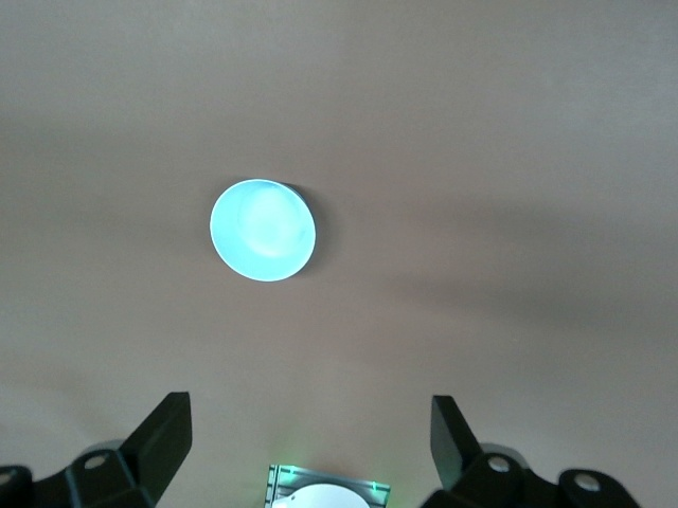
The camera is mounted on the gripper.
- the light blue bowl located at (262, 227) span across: 11.8cm
